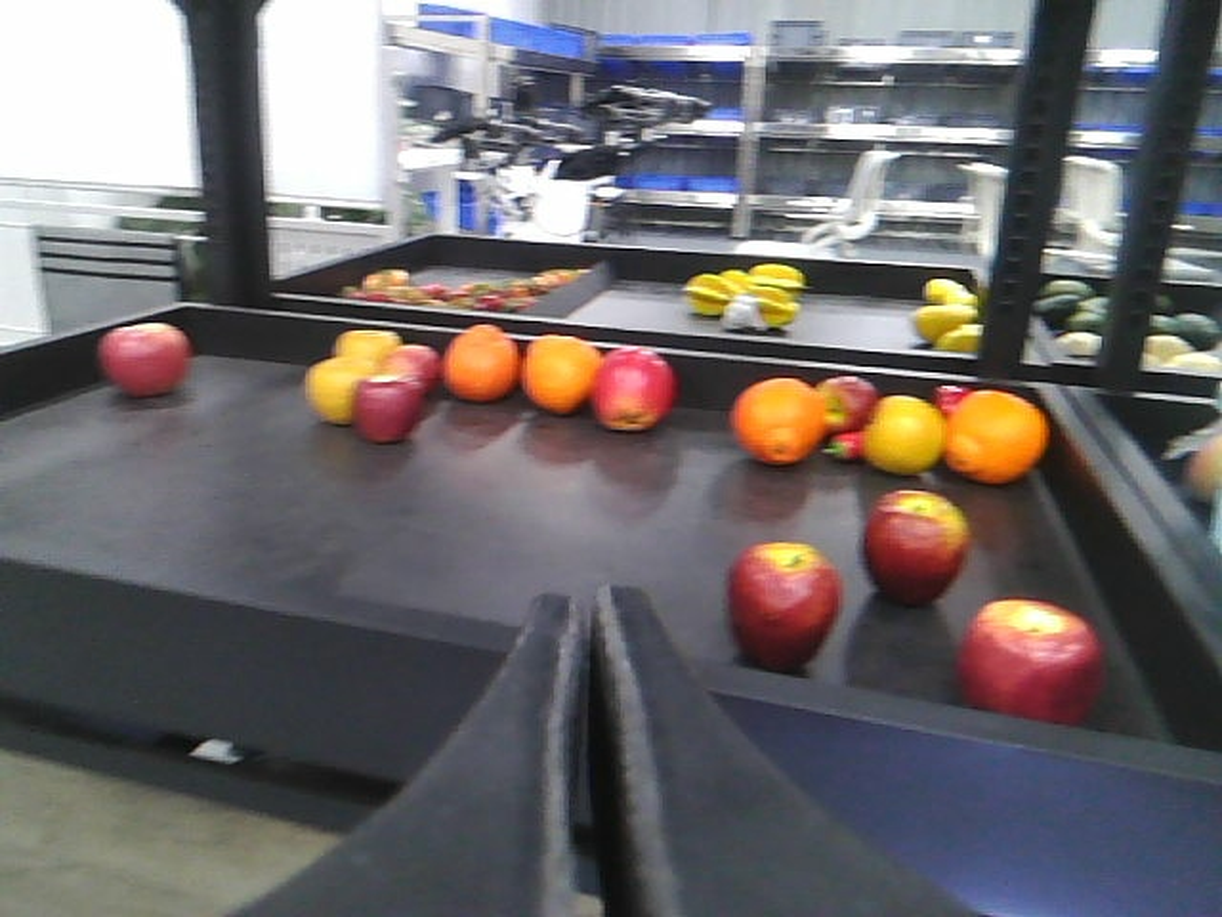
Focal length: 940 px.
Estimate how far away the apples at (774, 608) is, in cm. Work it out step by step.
True size ≈ 7.0 cm
Edge pixels: (728, 608), (839, 608)
Apparent size = 839 − 728 = 111 px
Depth = focal length × true size / apparent size = 940 × 7.0 / 111 = 59.3 cm
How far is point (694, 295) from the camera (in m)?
1.683
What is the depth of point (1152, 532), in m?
0.714
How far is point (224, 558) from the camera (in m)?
0.760
